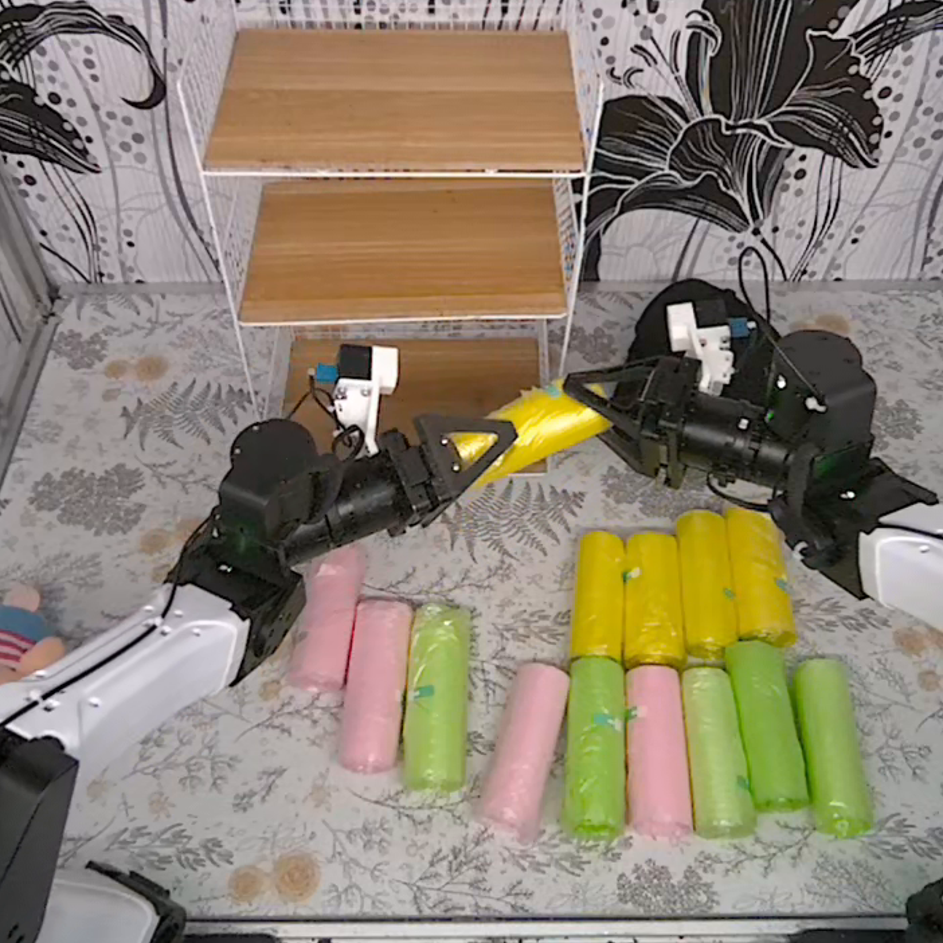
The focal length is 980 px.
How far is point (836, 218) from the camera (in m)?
1.208
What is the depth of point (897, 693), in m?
0.904
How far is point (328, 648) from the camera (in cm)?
90.5
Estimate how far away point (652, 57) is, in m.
1.041
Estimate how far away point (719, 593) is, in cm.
93.5
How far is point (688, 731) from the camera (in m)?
0.848
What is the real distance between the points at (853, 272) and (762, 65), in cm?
34.5
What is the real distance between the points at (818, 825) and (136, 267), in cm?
97.8
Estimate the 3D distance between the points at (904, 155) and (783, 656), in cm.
60.1
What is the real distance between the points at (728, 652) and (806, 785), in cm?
13.0
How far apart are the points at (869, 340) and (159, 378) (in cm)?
85.0
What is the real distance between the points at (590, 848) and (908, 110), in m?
0.836
